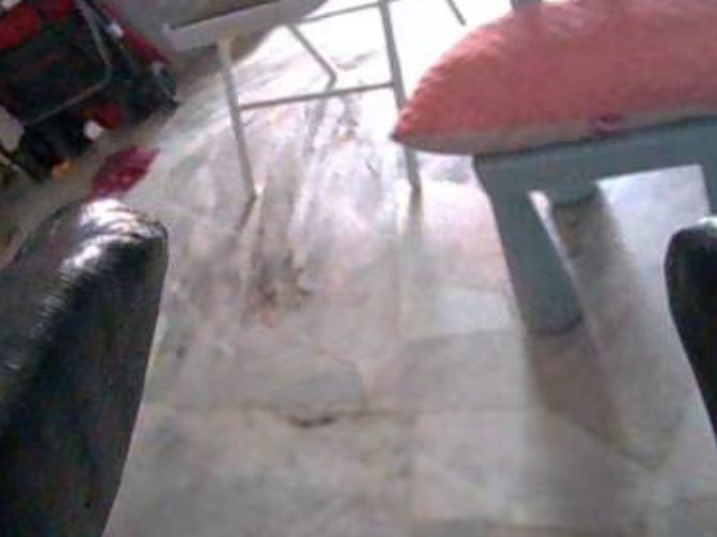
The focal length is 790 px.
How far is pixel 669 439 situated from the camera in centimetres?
88.7

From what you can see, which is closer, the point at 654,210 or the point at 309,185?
the point at 654,210

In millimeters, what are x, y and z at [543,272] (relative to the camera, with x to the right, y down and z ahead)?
(232, 4, 997)

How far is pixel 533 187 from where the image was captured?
87.9 cm

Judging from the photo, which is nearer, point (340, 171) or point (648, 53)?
point (648, 53)

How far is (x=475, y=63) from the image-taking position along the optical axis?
2.965 feet

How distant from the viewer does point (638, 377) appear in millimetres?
950

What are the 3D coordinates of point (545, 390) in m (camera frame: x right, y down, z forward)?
(0.232, 0.150, 0.997)

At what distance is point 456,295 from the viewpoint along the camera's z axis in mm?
1179

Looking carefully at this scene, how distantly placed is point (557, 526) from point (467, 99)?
1.570 feet

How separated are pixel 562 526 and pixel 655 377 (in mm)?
207

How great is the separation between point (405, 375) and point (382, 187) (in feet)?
1.462

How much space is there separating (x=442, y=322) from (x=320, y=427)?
0.226 m

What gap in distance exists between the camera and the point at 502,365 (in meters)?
1.054

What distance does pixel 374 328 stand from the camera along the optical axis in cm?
121.0

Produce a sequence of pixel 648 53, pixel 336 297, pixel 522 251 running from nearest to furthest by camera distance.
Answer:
pixel 648 53, pixel 522 251, pixel 336 297

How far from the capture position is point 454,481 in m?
0.973
